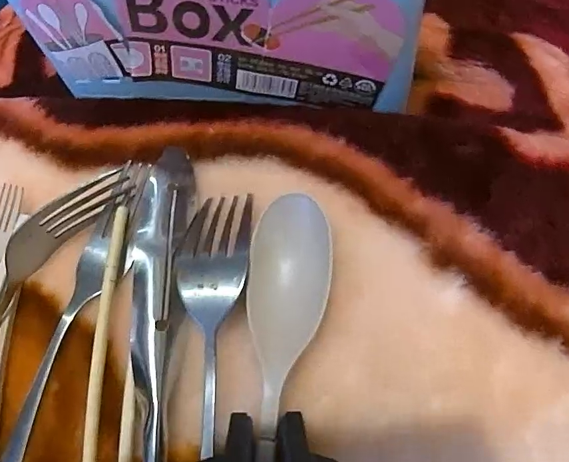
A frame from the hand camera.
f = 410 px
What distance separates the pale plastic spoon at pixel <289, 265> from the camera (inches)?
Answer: The pale plastic spoon at pixel <289, 265> sits about 5.1 inches away.
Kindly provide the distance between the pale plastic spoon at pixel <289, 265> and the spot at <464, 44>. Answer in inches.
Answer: 6.6 inches
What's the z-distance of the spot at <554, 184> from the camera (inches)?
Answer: The depth is 5.7 inches.
